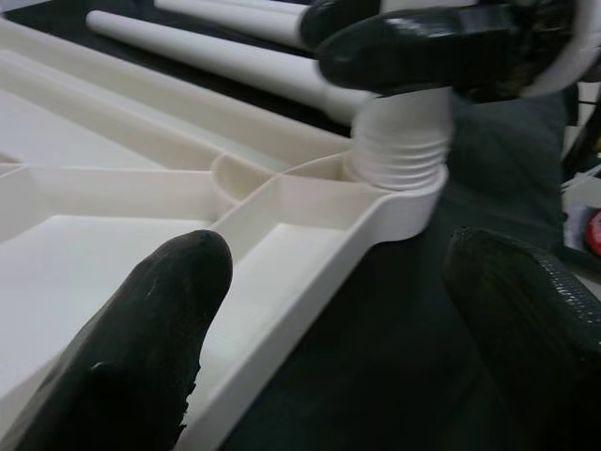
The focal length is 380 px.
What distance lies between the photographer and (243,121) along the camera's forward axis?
0.252 metres

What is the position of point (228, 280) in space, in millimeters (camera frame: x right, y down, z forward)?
(-19, 14, 99)

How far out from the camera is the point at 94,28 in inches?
18.84

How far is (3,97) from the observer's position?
31.4cm

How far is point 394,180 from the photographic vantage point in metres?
0.192

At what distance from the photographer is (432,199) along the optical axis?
201 millimetres

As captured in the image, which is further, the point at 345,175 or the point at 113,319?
the point at 345,175

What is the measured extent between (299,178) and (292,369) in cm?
9.9

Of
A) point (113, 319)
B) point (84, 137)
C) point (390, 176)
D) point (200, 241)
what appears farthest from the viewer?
point (84, 137)

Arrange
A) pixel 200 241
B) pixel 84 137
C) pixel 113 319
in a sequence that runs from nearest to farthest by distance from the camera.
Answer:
pixel 113 319 < pixel 200 241 < pixel 84 137

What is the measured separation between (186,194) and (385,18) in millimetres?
152

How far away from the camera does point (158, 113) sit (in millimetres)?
292

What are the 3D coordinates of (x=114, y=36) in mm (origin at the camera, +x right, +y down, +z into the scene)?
(-228, -227, 458)

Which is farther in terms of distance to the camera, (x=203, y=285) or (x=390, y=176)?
(x=390, y=176)

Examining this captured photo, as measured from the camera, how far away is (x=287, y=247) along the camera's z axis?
0.197 meters

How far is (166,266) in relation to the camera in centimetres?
7.5

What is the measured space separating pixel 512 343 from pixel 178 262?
6.7 centimetres

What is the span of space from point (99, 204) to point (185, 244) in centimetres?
17.2

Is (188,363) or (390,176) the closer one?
(188,363)

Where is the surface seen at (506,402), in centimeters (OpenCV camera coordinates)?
(3.8, 3.3, 7.0)

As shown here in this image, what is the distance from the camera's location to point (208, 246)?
3.54 inches

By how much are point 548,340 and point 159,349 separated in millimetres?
64

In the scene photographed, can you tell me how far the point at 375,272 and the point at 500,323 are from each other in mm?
132
